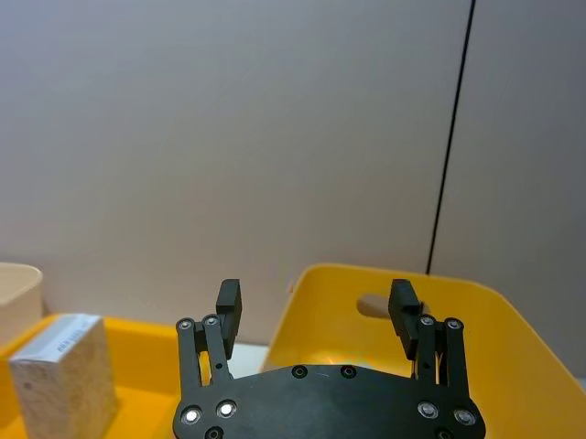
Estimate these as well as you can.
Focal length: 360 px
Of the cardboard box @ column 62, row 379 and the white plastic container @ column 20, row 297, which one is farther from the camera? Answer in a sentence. Between the white plastic container @ column 20, row 297 and the cardboard box @ column 62, row 379, the greater distance from the camera belongs to the white plastic container.
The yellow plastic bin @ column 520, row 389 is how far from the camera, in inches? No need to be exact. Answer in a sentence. The picture puts the yellow plastic bin @ column 520, row 389 at a depth of 12 in.
